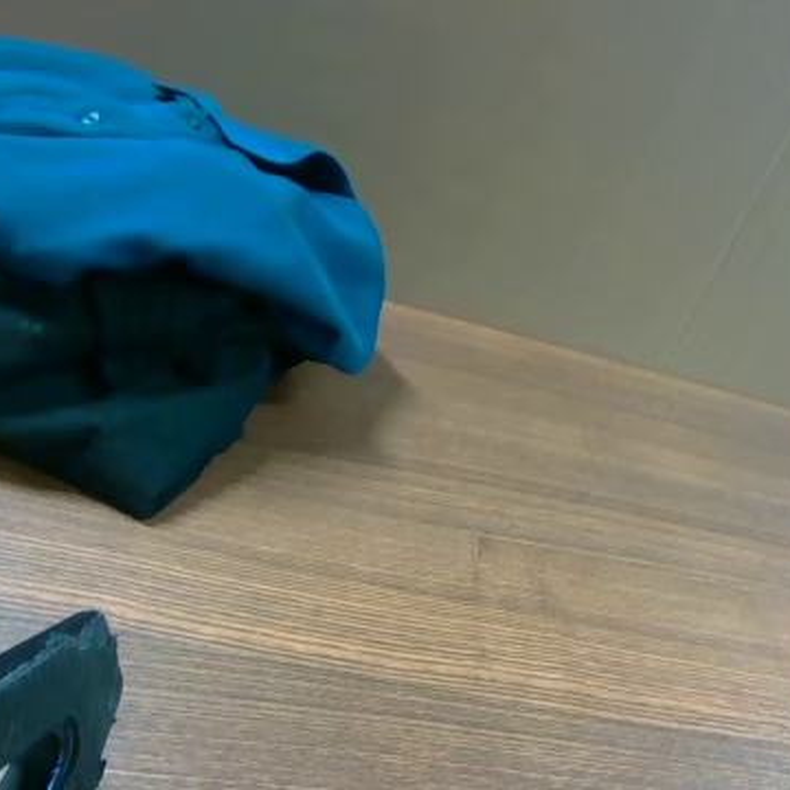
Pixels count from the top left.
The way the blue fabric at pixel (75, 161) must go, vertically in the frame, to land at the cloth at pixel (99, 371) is down.
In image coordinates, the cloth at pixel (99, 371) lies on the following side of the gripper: left.
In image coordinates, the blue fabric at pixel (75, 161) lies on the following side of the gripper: left.
